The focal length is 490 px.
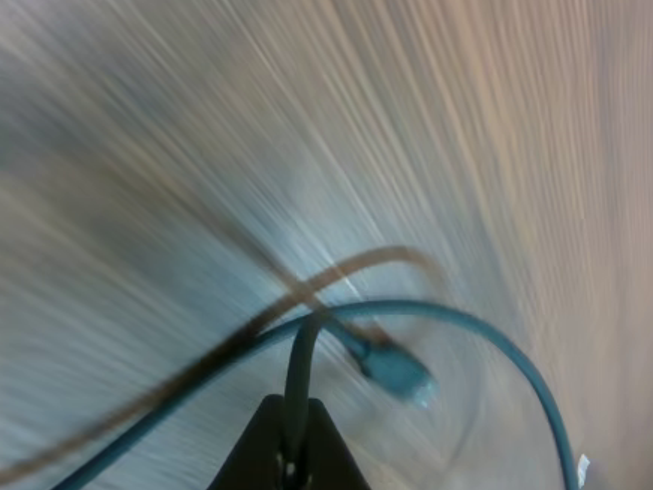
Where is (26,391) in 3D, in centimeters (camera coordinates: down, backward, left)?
(3.1, -9.7, 6.3)

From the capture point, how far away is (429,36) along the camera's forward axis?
0.113 m

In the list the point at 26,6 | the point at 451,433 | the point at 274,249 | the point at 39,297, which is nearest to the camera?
the point at 26,6

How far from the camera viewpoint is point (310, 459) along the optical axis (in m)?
0.067

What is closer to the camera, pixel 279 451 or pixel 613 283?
pixel 279 451

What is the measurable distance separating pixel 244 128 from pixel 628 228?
18.8cm

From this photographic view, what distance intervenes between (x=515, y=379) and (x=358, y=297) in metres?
0.122

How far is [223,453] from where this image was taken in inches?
5.48

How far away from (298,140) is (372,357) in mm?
79

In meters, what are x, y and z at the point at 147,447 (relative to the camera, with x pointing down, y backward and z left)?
(0.052, -0.122, 0.046)

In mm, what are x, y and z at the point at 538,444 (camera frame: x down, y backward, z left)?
(113, -279, -119)

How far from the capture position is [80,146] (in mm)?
83

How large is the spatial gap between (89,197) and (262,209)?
0.037 m

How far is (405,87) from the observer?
11.6 cm

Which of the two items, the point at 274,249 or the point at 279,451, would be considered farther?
the point at 274,249

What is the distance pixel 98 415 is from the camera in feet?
0.359

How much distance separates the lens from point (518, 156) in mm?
151

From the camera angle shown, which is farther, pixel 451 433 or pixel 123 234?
pixel 451 433

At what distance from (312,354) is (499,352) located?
101 millimetres

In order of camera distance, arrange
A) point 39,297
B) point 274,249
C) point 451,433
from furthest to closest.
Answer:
point 451,433, point 274,249, point 39,297

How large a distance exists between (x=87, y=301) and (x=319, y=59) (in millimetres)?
69

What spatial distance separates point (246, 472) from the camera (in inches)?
2.47

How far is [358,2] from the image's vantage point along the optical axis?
100mm
